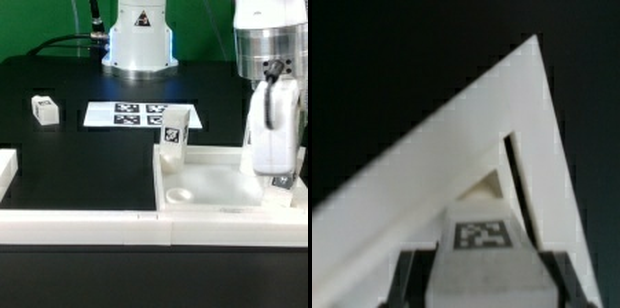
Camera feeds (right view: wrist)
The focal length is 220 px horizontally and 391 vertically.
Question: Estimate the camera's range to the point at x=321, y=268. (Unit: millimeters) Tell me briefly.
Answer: 120 mm.

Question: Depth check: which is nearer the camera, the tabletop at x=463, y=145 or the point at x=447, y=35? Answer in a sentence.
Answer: The tabletop at x=463, y=145 is nearer.

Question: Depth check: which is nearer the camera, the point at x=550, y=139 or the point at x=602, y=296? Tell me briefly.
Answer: The point at x=550, y=139.

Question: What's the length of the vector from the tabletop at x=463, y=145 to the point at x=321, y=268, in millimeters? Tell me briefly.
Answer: Estimated: 88 mm.

